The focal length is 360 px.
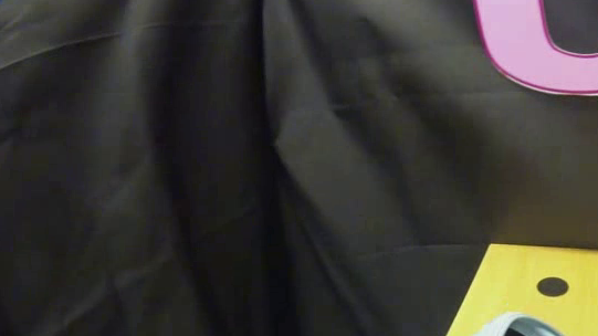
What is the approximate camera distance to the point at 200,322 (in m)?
0.483

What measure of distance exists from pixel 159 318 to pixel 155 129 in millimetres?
297

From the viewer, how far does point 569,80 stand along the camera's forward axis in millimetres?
402

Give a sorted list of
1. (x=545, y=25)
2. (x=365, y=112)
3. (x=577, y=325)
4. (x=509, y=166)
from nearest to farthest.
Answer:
(x=577, y=325) → (x=545, y=25) → (x=509, y=166) → (x=365, y=112)

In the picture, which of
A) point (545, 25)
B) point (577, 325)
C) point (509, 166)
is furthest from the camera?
point (509, 166)

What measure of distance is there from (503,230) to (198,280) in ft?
1.800

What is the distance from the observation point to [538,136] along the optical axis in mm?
468

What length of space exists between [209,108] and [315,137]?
0.224m

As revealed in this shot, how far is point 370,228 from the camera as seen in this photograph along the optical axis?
700 millimetres

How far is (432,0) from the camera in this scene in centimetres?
50.3

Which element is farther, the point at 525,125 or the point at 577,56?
the point at 525,125

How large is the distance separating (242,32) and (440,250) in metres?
0.627

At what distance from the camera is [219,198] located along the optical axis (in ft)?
1.873

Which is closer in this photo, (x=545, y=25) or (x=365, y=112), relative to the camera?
(x=545, y=25)

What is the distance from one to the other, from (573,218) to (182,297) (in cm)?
65.8

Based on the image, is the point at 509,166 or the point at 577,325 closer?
the point at 577,325

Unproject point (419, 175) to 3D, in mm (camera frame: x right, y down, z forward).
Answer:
(224, 12, 639)

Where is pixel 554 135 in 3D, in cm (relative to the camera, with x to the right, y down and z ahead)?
(38.3, -8.1, 44.9)

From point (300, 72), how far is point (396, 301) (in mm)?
595

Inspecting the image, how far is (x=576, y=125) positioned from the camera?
0.419m

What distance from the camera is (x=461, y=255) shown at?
2.047ft

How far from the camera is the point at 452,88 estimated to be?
21.12 inches

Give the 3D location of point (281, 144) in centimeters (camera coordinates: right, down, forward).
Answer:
(-3.6, -5.3, 70.3)
